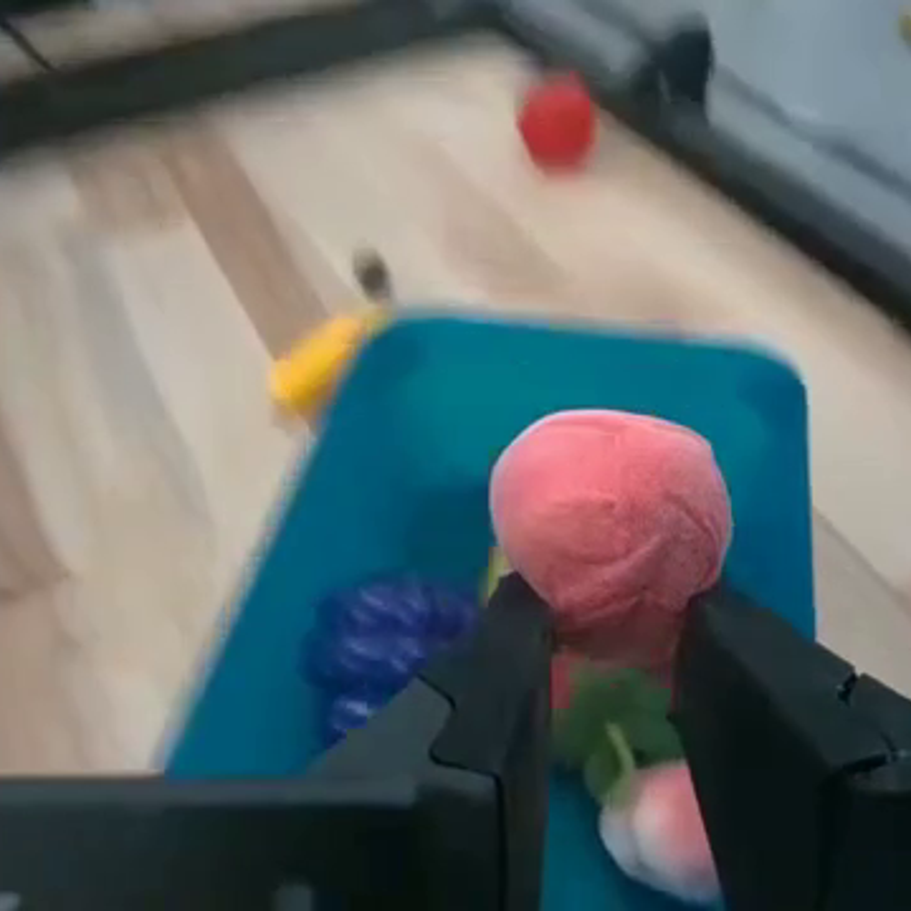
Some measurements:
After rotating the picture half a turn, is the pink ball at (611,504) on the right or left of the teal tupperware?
Left
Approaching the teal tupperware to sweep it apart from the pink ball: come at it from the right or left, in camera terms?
Right
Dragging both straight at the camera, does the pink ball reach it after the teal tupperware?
No
